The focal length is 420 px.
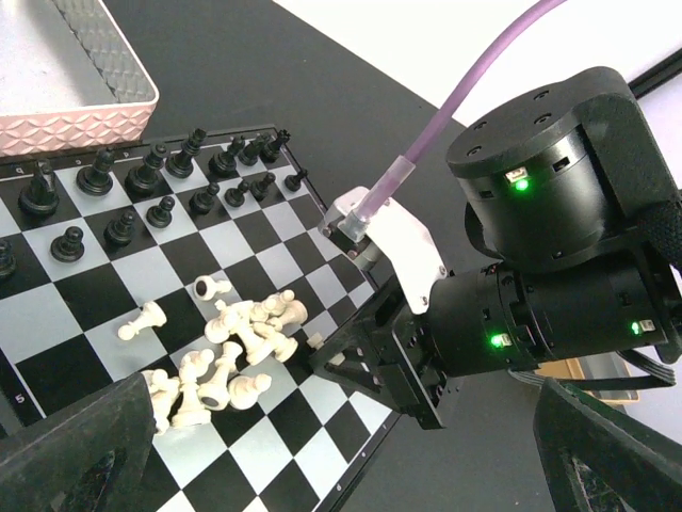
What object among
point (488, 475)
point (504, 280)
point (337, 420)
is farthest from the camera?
point (488, 475)

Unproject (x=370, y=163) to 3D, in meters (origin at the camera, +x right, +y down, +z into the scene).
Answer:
(0.034, -0.117, 0.513)

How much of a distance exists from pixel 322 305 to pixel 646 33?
31.43 inches

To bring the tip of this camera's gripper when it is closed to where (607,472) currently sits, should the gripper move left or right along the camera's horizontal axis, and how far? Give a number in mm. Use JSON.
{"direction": "right", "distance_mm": 44}

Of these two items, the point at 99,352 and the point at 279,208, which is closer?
the point at 99,352

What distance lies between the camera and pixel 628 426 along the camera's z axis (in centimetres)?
6.9

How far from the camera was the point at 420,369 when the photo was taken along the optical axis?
21.8cm

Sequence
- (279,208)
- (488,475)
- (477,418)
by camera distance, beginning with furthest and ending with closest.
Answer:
1. (477,418)
2. (488,475)
3. (279,208)

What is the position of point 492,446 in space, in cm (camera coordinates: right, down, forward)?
(15.3, 19.0, 42.1)

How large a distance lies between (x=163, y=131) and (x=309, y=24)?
0.40 meters

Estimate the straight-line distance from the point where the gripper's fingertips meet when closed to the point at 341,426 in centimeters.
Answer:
21.6

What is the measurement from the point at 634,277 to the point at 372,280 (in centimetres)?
24.0

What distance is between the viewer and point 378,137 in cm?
55.8

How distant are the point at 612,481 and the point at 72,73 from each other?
36.9cm

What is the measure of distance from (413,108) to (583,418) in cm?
67.2

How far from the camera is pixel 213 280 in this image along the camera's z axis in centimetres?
28.0

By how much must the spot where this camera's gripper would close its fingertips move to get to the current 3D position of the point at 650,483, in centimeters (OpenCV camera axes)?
(4.4, 0.0, -3.5)

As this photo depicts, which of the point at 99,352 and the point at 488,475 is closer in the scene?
the point at 99,352

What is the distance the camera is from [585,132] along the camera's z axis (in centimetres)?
14.7

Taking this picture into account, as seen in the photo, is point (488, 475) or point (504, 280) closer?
point (504, 280)

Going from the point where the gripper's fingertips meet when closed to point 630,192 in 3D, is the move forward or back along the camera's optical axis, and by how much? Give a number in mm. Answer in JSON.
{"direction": "forward", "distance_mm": 55}

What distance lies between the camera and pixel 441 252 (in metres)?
0.53

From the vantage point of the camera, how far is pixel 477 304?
21.0 cm

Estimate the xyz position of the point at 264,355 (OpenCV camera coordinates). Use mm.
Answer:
(-48, 60, 261)

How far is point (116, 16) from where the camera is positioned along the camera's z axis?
1.155 feet

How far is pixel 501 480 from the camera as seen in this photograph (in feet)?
1.34

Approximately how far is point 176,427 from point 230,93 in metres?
0.31
